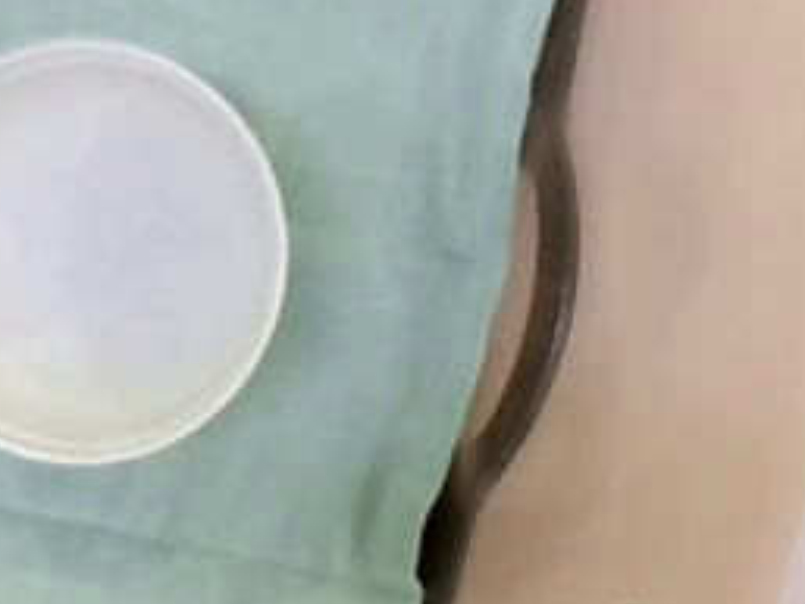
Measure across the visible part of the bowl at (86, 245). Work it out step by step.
Actual span ≈ 12.3 cm
Edges: (81, 42), (81, 464)
Apparent span = 464 − 42 = 422 px
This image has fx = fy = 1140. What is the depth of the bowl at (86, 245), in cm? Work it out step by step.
Depth = focal length × actual span ÷ apparent span = 1140 × 12.3 ÷ 422 = 33.2 cm
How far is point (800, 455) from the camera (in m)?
0.356
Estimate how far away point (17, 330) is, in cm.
34.4
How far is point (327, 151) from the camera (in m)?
0.344
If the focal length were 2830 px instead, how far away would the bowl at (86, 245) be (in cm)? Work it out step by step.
Depth = focal length × actual span ÷ apparent span = 2830 × 12.3 ÷ 422 = 82.5 cm
